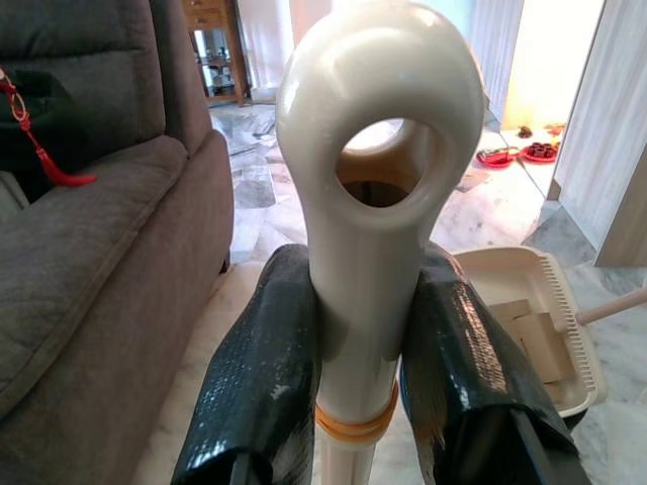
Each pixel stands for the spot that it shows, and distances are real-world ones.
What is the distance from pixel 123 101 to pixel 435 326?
93.5 cm

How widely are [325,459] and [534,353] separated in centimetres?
59.7

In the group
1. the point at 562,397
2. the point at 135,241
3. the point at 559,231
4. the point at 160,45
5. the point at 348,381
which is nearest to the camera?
the point at 348,381

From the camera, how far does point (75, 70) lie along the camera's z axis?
818 millimetres

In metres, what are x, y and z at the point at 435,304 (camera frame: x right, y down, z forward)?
(0.020, 0.012, 0.074)

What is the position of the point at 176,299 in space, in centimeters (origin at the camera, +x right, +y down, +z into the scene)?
(-31.8, 12.6, 85.7)

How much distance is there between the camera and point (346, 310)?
0.242ft

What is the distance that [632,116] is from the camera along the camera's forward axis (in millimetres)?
1047

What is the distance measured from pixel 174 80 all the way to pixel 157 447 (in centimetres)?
81.9

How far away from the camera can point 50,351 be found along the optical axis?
494 millimetres

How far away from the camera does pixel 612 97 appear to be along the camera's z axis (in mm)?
1130

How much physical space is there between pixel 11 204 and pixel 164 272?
318mm

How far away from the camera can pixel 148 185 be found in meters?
0.796

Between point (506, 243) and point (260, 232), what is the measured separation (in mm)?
850

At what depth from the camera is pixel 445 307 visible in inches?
2.84

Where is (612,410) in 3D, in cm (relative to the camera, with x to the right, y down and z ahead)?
(61.2, 36.7, 86.8)

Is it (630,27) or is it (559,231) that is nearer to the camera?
(630,27)

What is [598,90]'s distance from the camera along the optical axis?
1.193m

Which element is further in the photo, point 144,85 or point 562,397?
point 144,85

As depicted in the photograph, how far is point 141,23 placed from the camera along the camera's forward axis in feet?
2.744

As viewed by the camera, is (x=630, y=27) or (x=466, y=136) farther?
(x=630, y=27)

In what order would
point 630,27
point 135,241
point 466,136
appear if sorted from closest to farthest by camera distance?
point 466,136, point 135,241, point 630,27
